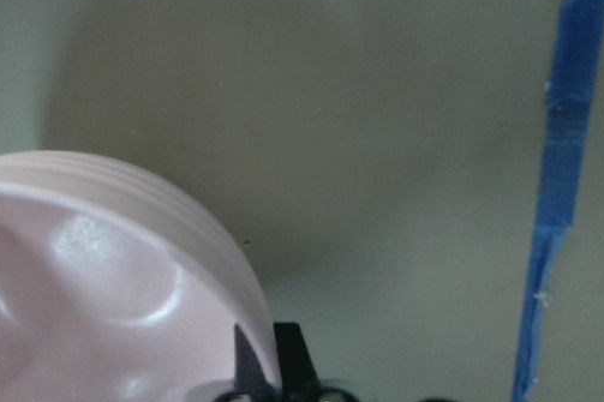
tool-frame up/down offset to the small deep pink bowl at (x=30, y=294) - 13 mm up
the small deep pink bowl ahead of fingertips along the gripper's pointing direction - 16 mm
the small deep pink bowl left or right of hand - Left
